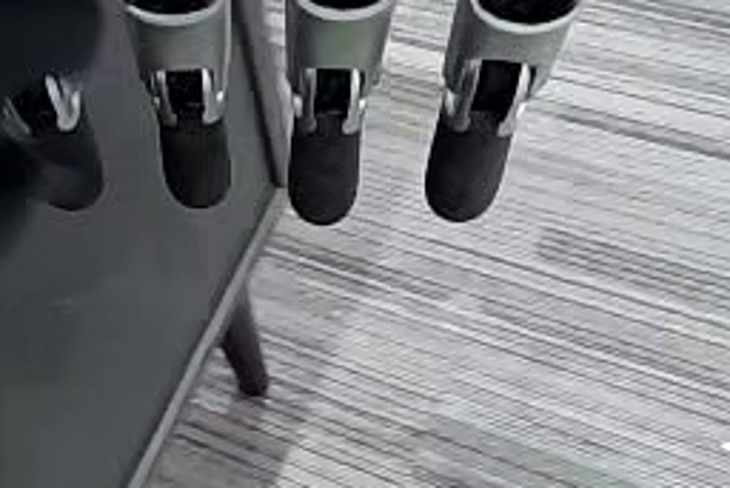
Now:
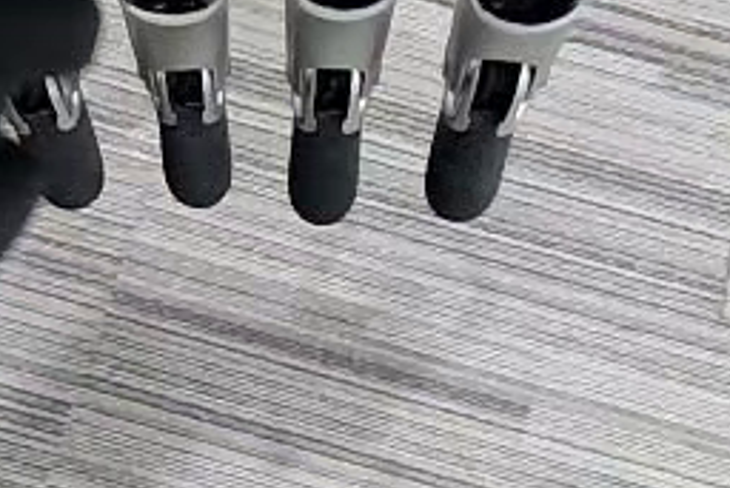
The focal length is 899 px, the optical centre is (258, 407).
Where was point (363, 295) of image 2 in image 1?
out of view
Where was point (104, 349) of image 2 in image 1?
out of view
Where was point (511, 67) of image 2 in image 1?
on the gripper
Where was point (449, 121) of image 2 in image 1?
on the gripper
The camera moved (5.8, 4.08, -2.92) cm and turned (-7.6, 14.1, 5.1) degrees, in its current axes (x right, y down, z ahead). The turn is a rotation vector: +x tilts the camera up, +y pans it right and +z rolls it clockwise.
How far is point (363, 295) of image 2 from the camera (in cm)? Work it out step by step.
Match in image 1: out of view, so can't triangulate
Depth by eye ≈ 67.3 cm
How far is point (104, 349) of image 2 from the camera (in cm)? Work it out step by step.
Match in image 1: out of view, so can't triangulate
Depth by eye ≈ 65.5 cm
